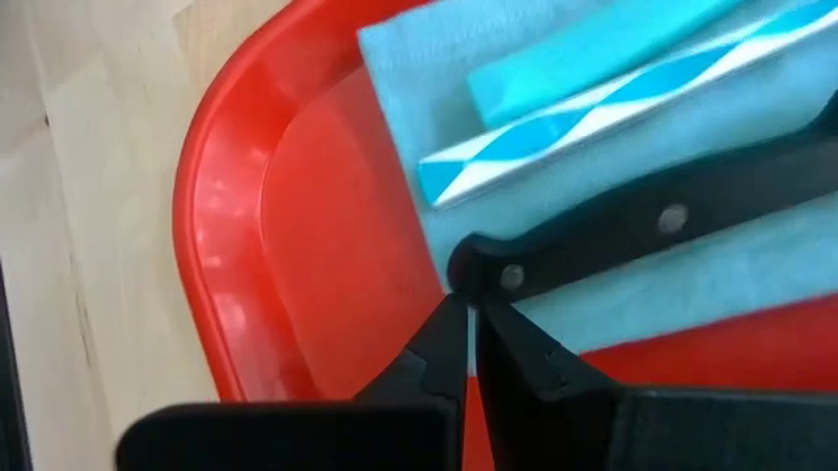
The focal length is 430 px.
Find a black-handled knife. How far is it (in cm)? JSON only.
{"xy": [711, 194], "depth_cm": 9.2}
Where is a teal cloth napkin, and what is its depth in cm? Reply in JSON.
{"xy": [764, 266], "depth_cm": 9.5}
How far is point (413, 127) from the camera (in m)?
0.125
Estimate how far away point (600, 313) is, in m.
0.106
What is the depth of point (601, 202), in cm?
10.1
